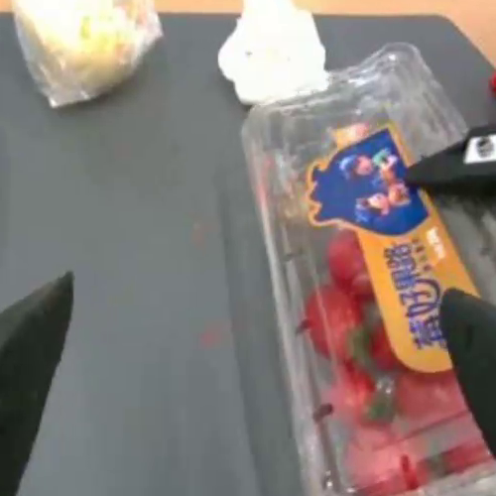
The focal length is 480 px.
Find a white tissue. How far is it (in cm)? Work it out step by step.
Pixel: (273, 54)
Edge pixels: (223, 43), (314, 21)
Span in the image = sqrt((314 - 223)^2 + (43 - 21)^2) = 94 px
Real span: about 7.5 cm
Distance from the camera = focal length * real span / span in the image = 480 * 7.5 / 94 = 38.3 cm
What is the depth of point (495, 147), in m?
0.19
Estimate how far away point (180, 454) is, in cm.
21.6
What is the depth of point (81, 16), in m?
0.30
